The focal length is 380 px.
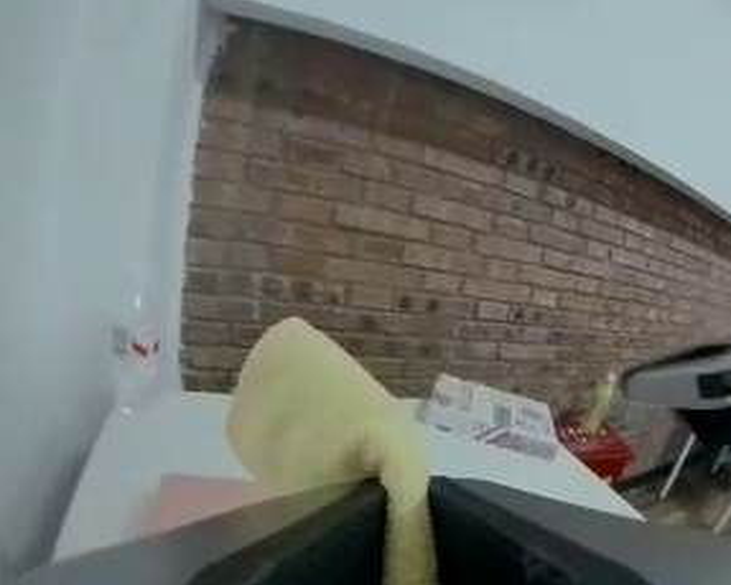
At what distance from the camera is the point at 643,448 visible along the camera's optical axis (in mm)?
1547

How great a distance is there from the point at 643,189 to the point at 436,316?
2.809 ft

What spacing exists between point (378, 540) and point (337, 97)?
0.814m

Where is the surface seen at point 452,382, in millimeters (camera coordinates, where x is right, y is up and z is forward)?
(183, -194, 791)

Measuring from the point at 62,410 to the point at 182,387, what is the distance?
300mm

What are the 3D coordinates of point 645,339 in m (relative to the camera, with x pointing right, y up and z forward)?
(1.111, -0.189, 1.292)

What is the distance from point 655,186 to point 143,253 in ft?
4.844

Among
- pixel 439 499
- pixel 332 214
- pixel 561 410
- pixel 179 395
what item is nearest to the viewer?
pixel 439 499

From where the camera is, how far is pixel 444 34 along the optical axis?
628 millimetres

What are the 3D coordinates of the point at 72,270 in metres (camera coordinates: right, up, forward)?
(-0.447, 0.033, 0.517)

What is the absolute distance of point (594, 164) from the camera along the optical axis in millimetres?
987

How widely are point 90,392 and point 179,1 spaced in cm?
63.0

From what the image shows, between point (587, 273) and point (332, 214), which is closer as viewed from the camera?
point (332, 214)

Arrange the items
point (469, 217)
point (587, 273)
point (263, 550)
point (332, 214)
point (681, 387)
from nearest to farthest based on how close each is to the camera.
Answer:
1. point (263, 550)
2. point (681, 387)
3. point (332, 214)
4. point (469, 217)
5. point (587, 273)

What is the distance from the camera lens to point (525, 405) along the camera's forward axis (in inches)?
29.20

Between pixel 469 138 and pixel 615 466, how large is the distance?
3.905 feet

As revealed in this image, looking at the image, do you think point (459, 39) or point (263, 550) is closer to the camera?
point (263, 550)

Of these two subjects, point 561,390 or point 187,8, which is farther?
point 561,390

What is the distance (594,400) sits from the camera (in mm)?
1149

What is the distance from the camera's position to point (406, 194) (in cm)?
85.5

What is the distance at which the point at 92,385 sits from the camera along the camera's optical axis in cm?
57.4

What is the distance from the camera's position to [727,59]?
87.6 cm

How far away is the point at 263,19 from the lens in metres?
0.602
